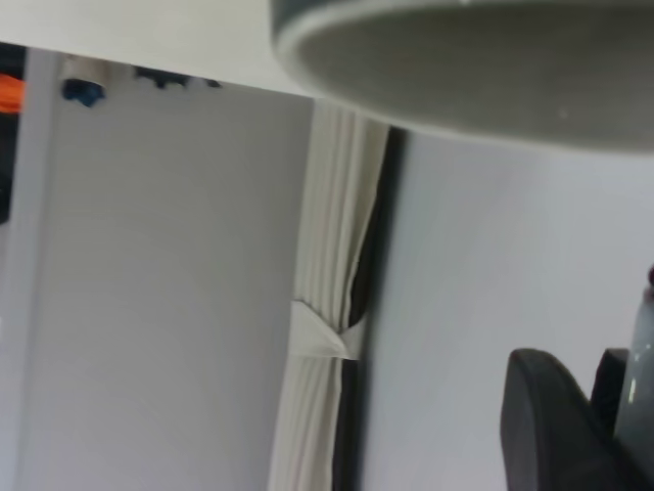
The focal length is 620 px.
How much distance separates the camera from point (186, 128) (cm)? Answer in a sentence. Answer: Point (186, 128) appears at a camera distance of 140.6 cm.
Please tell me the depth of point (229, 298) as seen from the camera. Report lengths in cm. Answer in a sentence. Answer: Point (229, 298) sits 145.1 cm from the camera.
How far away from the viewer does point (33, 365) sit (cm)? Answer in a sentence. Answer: The distance between the lens and point (33, 365) is 141.1 cm.
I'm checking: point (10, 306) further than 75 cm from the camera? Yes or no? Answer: yes
